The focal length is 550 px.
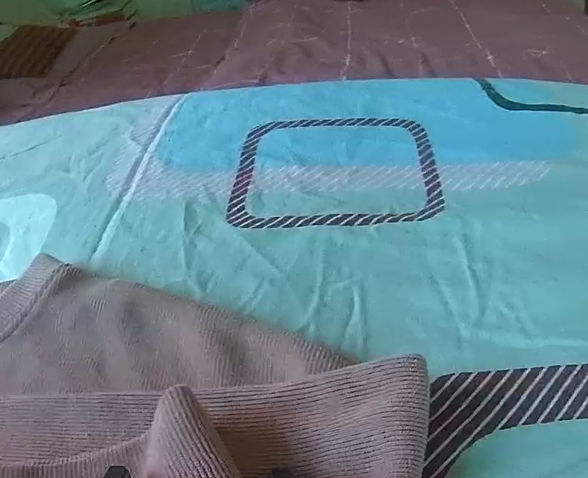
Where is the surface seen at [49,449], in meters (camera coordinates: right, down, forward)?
(-0.080, 0.068, 0.158)

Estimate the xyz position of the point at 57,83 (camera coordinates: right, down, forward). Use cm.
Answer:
(-62.8, -45.8, 138.3)

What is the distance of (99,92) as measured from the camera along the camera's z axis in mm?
1252

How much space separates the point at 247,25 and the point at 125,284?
4.211ft

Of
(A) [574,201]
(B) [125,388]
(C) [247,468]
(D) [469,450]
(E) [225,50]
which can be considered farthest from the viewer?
(E) [225,50]

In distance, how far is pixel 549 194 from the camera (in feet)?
0.830

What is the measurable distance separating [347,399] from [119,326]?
0.323ft

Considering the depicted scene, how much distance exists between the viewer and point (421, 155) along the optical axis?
29.2cm

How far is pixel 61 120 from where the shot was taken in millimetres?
402

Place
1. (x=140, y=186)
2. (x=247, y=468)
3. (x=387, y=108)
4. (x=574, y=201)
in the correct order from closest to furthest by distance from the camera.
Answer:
(x=247, y=468) < (x=574, y=201) < (x=140, y=186) < (x=387, y=108)

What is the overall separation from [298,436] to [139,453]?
1.75 inches

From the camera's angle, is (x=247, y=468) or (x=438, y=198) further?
(x=438, y=198)

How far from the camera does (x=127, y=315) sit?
20.7cm

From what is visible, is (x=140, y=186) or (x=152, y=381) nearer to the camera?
(x=152, y=381)

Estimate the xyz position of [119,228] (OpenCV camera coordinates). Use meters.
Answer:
(-0.087, -0.007, 0.268)

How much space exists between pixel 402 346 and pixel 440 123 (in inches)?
6.84

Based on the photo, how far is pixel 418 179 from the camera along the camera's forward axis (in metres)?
0.273

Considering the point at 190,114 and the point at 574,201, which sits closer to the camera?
the point at 574,201

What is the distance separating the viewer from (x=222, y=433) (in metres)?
0.140

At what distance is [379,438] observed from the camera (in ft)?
0.473

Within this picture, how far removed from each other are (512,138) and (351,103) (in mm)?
105

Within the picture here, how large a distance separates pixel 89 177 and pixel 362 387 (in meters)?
0.228

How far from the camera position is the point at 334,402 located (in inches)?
5.98
